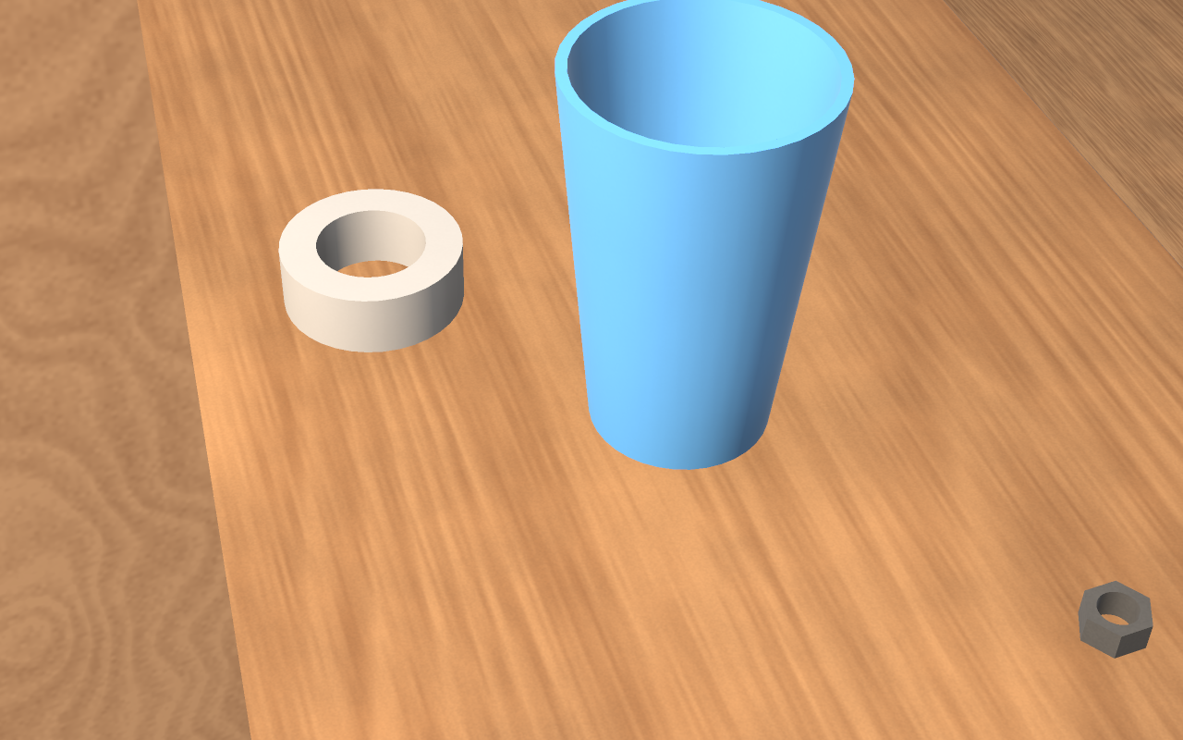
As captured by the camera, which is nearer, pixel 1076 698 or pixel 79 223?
pixel 79 223

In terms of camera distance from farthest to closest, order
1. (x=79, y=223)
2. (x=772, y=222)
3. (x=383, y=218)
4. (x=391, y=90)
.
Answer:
(x=391, y=90) > (x=383, y=218) > (x=772, y=222) > (x=79, y=223)

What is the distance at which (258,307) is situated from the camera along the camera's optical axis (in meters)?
0.554

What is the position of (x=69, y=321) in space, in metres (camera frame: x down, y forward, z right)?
(-0.008, 0.312, -0.087)

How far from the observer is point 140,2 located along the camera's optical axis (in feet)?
2.238

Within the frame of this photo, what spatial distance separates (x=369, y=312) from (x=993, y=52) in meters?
1.891

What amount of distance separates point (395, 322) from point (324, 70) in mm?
152

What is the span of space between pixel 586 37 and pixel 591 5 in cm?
22.8

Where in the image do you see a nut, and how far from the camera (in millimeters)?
(1120, 607), 470 millimeters

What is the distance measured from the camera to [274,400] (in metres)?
0.524

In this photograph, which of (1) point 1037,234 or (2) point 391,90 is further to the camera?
(2) point 391,90

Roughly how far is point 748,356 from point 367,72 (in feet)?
0.755

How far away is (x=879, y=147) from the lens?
62.4cm

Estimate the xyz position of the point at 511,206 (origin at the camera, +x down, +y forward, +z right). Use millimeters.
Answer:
(-52, 595, -25)

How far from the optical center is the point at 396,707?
1.460 feet

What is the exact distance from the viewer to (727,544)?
1.599 ft

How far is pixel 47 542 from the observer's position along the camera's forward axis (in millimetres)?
339

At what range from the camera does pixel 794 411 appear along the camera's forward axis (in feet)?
1.726
